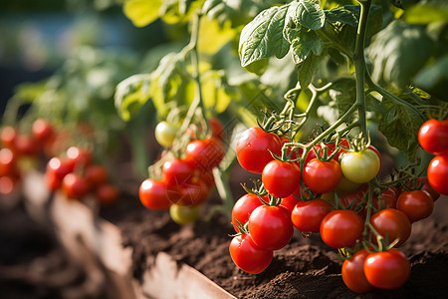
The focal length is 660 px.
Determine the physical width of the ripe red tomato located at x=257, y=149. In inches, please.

1.2 in

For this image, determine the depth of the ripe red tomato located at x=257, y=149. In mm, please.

476 mm

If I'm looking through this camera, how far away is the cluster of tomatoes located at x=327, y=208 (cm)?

46.2 cm

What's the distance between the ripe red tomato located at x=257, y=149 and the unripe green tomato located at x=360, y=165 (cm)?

7.7 cm

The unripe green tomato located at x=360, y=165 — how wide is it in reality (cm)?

2.6 cm

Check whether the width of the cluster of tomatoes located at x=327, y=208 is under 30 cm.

Yes

